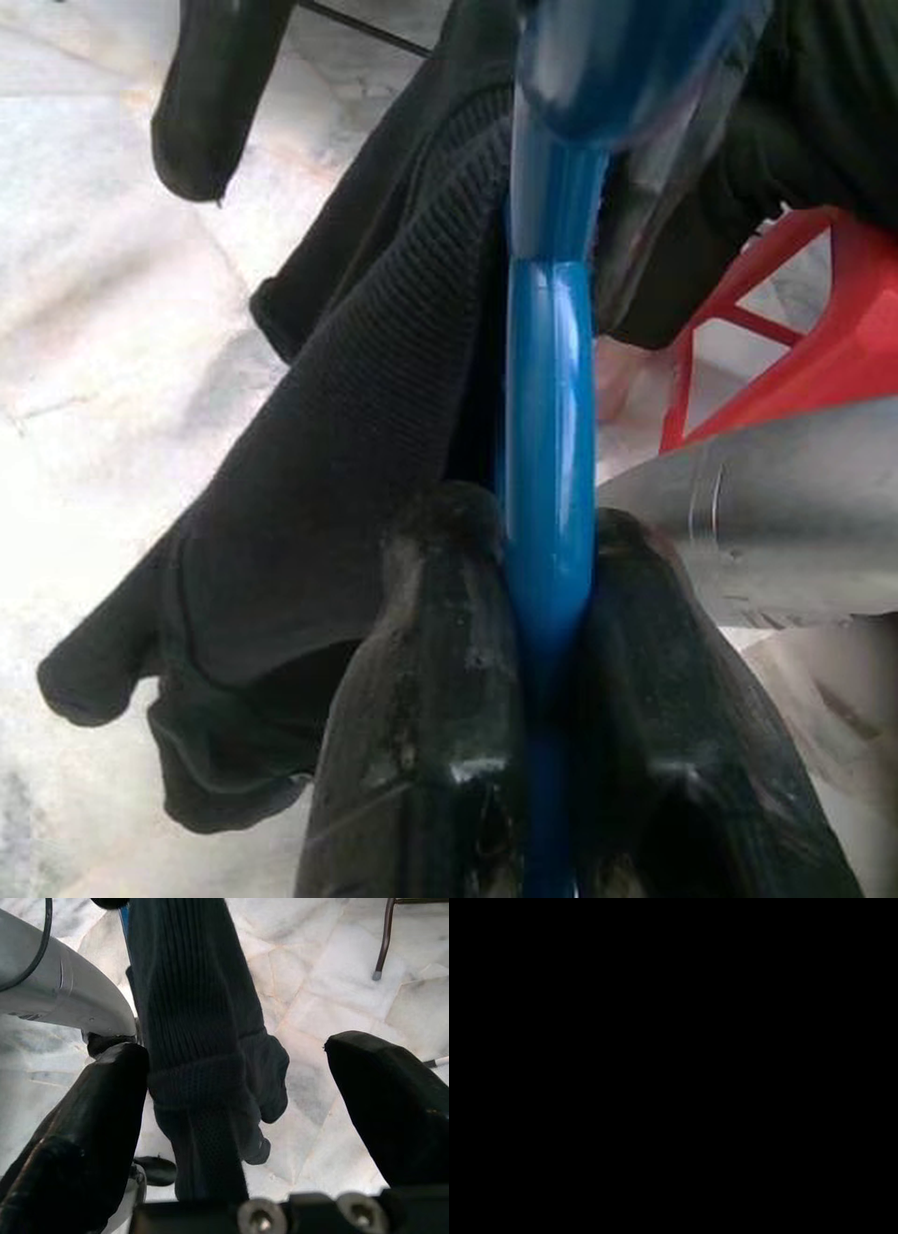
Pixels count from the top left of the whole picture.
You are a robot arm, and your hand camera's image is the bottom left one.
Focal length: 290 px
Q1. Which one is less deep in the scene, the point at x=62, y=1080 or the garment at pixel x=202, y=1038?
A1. the garment at pixel x=202, y=1038

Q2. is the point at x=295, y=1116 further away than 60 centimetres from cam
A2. yes

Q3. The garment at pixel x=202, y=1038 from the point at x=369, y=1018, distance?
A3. 97.6 centimetres

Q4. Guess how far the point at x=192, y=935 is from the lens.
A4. 6.8 centimetres

